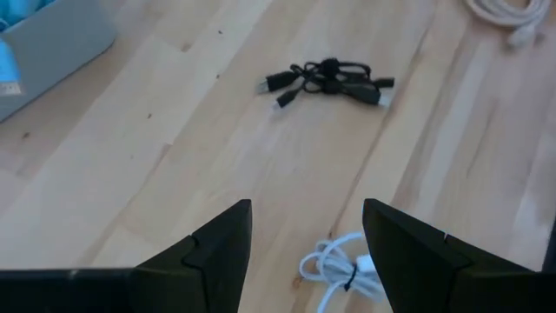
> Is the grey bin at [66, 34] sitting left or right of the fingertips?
left
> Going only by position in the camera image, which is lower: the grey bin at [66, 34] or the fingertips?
the fingertips
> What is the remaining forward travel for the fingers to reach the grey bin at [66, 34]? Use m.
0.185 m
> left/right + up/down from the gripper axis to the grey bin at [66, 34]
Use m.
left by 0.210 m, up by 0.076 m
